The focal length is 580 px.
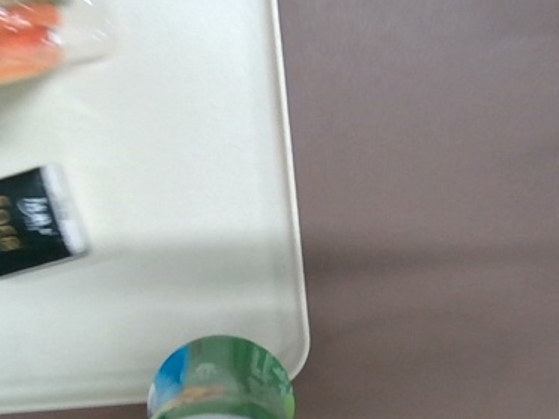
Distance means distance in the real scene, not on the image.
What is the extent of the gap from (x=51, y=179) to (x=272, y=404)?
0.22 meters

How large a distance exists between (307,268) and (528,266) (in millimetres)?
133

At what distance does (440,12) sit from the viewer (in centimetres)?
32.6

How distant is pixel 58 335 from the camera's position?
354mm

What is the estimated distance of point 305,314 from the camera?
0.34 meters

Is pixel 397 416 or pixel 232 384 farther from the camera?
pixel 397 416

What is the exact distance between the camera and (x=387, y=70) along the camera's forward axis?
0.33m

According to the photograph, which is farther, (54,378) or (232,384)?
(54,378)

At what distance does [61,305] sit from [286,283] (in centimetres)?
14.2

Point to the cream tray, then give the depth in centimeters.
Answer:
(208,91), 33.1 centimeters

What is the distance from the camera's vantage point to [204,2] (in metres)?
0.32

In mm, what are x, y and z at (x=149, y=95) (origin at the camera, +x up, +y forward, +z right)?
(65, 332, -75)

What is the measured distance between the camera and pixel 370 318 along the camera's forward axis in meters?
0.35

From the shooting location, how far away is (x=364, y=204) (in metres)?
0.34

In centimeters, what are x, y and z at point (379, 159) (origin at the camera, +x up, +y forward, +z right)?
(2.8, 33.8, 5.8)

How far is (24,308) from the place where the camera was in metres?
0.35

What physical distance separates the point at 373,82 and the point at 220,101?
0.286 feet

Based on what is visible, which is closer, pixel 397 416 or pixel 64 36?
pixel 64 36
